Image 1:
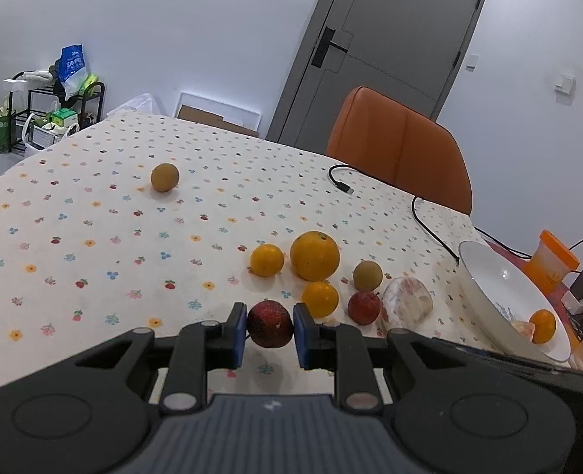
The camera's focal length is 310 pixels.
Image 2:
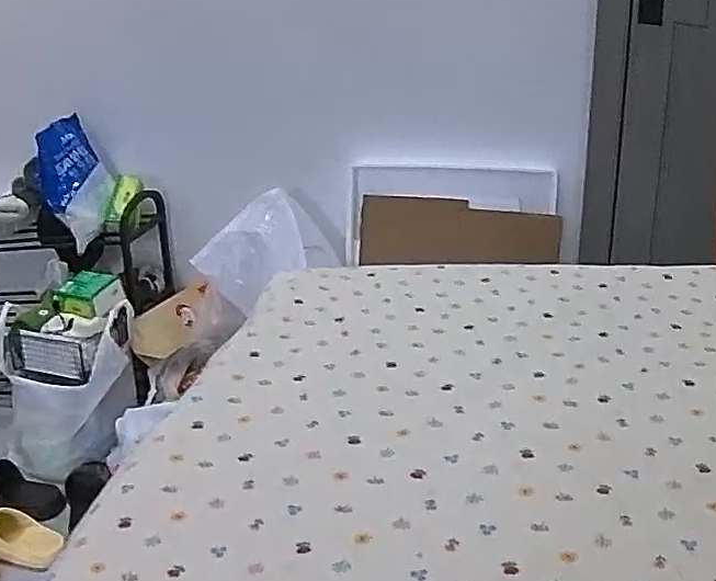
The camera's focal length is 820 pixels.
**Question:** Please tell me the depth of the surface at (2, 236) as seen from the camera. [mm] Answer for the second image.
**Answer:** about 1921 mm

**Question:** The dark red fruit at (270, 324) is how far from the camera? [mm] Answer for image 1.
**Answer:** about 131 mm

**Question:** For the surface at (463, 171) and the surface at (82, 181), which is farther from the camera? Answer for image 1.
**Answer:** the surface at (463, 171)

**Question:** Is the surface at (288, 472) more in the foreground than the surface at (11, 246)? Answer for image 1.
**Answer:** yes

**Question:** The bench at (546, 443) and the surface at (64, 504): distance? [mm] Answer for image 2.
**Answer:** about 1476 mm

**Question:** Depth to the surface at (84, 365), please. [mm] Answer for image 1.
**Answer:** about 67 mm

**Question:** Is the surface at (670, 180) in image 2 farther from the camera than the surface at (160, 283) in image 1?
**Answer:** yes

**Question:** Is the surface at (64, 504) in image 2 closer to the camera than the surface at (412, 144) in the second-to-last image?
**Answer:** no

